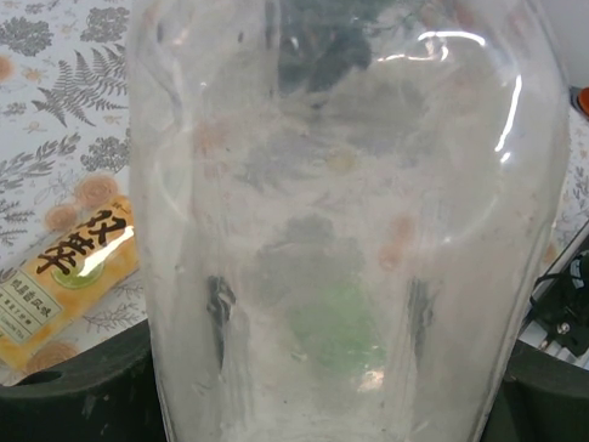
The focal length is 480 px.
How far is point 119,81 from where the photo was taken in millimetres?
554

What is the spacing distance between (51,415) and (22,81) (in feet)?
1.880

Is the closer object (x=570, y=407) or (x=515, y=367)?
(x=570, y=407)

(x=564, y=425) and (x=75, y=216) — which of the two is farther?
(x=75, y=216)

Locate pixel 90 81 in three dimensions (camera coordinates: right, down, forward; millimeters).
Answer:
(-230, -157, 546)

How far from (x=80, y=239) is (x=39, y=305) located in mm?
60

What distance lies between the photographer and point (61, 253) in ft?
1.274

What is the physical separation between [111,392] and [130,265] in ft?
1.212

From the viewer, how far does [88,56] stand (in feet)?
1.845

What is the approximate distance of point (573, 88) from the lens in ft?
2.478

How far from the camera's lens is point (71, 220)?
467mm

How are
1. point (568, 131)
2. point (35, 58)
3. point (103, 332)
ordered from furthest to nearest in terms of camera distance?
point (568, 131)
point (35, 58)
point (103, 332)

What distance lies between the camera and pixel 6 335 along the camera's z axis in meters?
0.355

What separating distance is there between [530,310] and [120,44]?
0.571 m

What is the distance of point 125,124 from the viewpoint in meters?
0.530

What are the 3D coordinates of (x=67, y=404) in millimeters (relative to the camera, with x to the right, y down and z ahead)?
(-27, 22, 57)

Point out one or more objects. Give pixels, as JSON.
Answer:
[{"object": "clear bottle", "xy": [341, 179]}]

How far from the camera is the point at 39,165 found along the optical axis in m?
0.487
